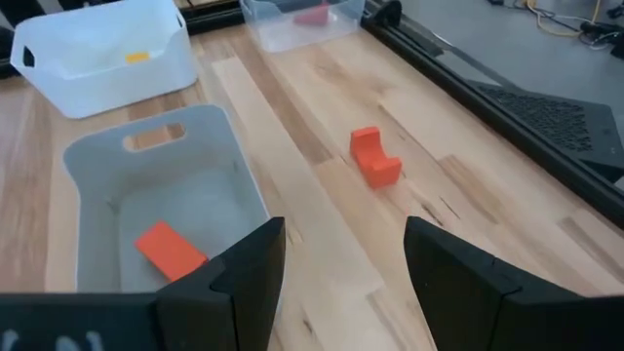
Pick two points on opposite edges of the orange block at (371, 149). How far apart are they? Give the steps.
Actual size: about 6.7 cm
Edge pixels: (360, 130), (391, 184)
Size in pixels = sqrt((391 - 360)^2 + (184 - 130)^2) = 62 px
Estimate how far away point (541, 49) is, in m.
2.110
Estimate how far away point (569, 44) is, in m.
2.144
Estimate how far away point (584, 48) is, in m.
2.105
